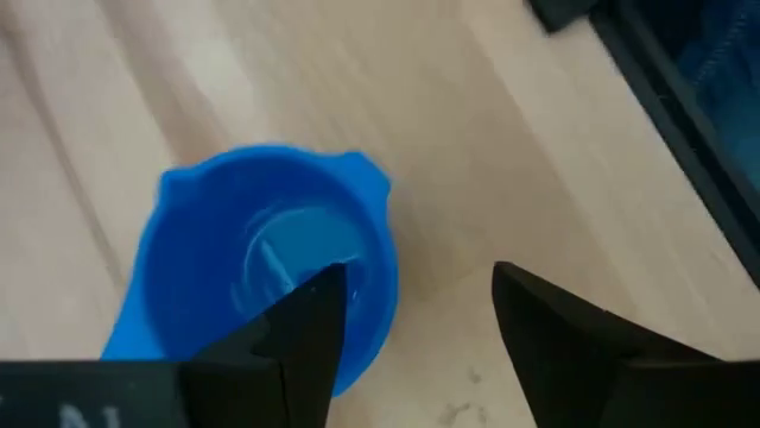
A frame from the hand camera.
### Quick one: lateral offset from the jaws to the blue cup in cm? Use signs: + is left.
+6.6

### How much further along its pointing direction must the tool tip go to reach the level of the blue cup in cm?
3.9

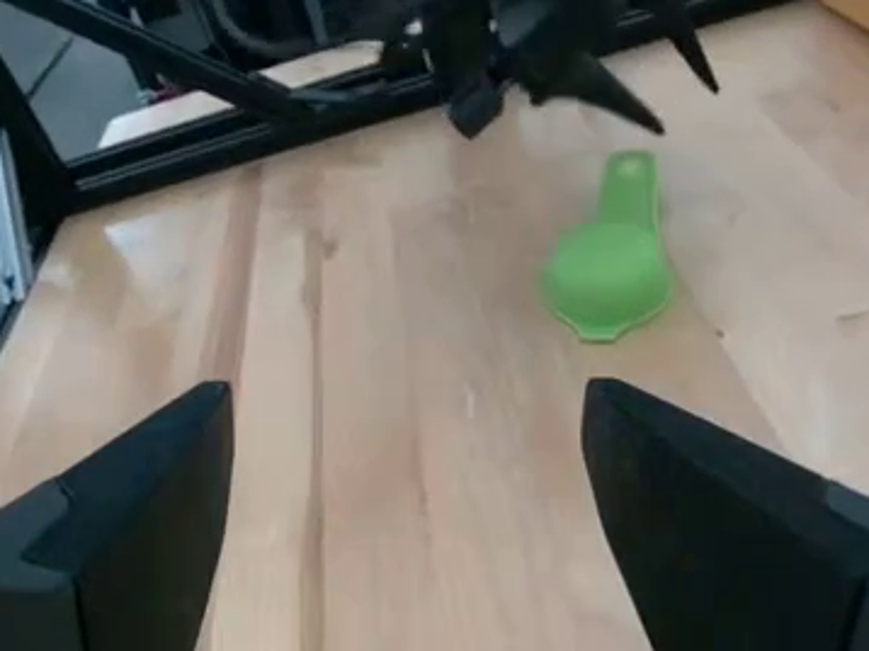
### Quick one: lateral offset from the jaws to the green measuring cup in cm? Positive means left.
-11.8

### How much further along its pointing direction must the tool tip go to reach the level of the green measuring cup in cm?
24.3

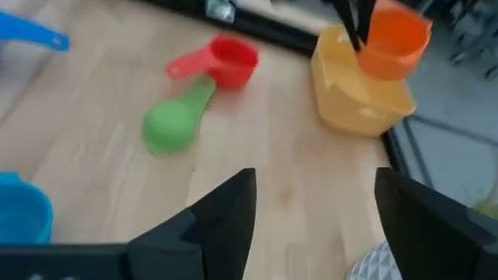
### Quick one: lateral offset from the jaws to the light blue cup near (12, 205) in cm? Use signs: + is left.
+22.9

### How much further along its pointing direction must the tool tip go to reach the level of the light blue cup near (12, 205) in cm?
11.5

